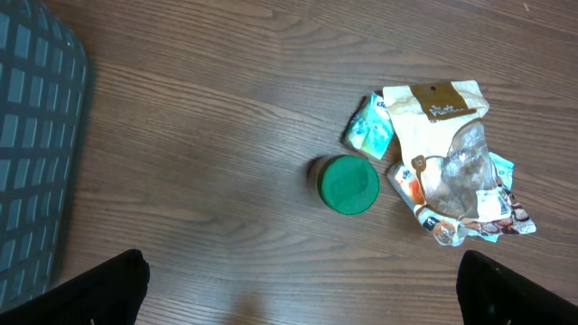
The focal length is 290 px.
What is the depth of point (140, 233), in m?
0.38
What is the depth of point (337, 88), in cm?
39.8
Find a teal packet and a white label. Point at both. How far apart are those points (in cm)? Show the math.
Teal packet: pixel (370, 132), depth ≈ 37.3 cm
White label: pixel (494, 210), depth ≈ 35.9 cm
Gap in the image plane ≈ 17.9 cm
Depth gap = 37.3 − 35.9 = 1.4 cm
Distance = √(gap in the image plane² + depth gap²) = √(17.9² + 1.4²) = 18.0 cm
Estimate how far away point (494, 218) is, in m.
0.36
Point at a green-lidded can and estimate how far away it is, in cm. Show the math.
Location: (344, 179)
Edge pixels: (344, 155), (344, 213)
Size in pixels = 213 − 155 = 58 px
Real size ≈ 6.2 cm
Distance = focal length × real size / size in pixels = 290 × 6.2 / 58 = 31.0 cm
